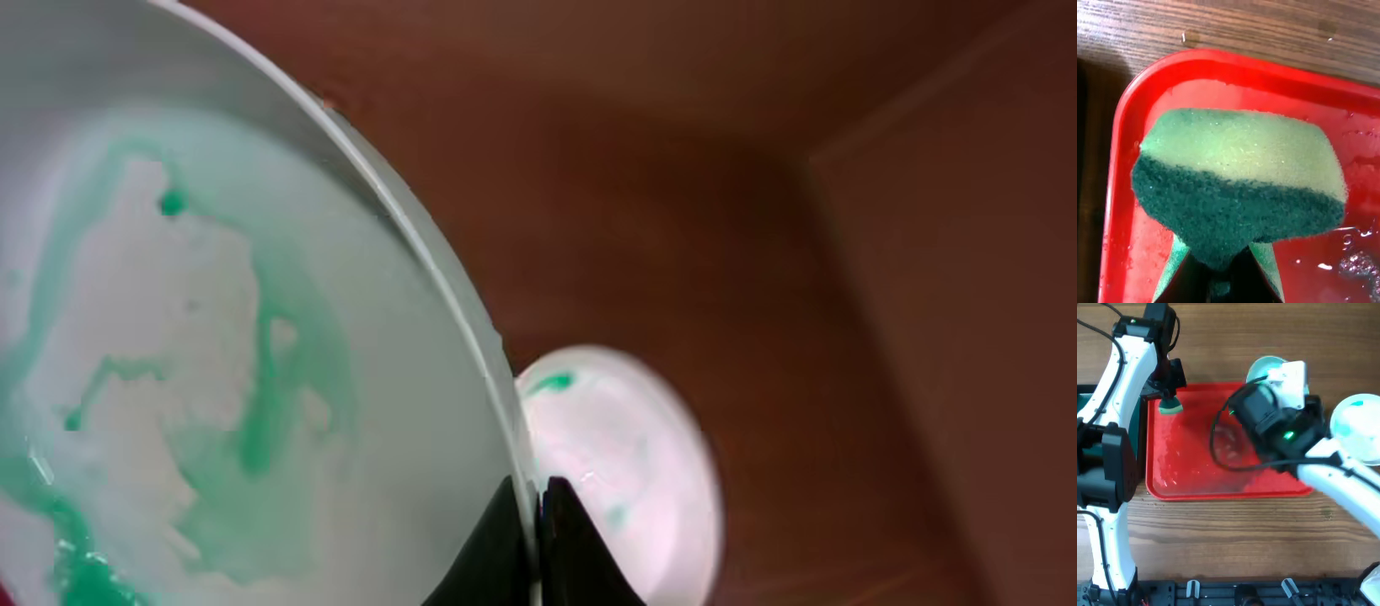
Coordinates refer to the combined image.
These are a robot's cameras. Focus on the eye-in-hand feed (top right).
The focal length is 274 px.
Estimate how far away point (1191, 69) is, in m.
0.14
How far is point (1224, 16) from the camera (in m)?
0.14
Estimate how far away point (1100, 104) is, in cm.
15.5
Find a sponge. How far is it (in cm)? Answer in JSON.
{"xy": [1238, 182], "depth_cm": 6.1}
